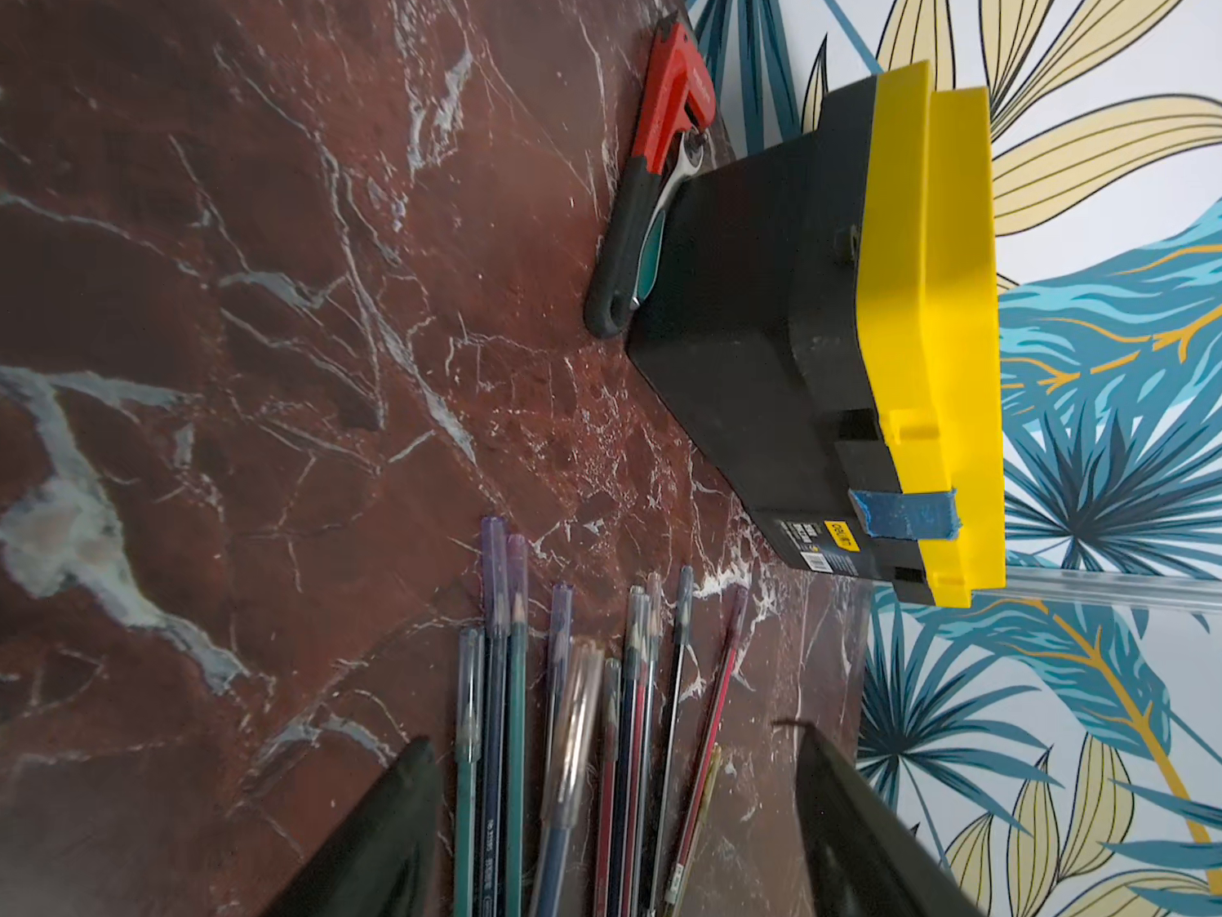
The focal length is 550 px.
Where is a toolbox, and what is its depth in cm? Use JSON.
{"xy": [816, 320], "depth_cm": 23.8}
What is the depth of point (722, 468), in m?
0.404
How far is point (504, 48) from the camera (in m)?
0.249
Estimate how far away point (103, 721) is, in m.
0.132
